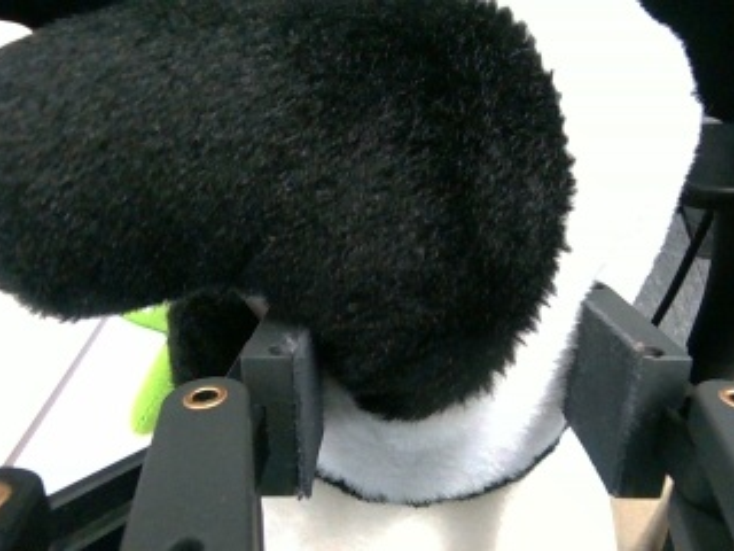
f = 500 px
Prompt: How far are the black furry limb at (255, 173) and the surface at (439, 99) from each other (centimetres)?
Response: Close to 2.9 centimetres.

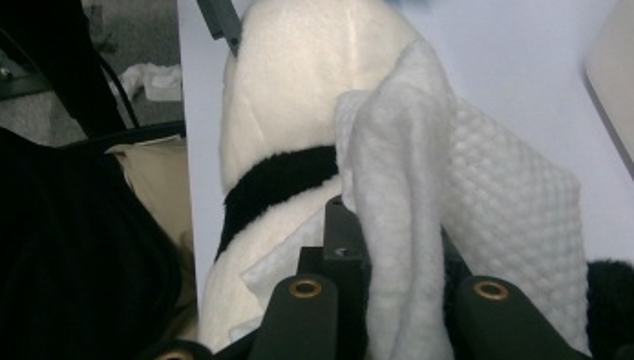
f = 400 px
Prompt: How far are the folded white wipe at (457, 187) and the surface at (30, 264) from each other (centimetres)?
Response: Close to 34.1 centimetres.

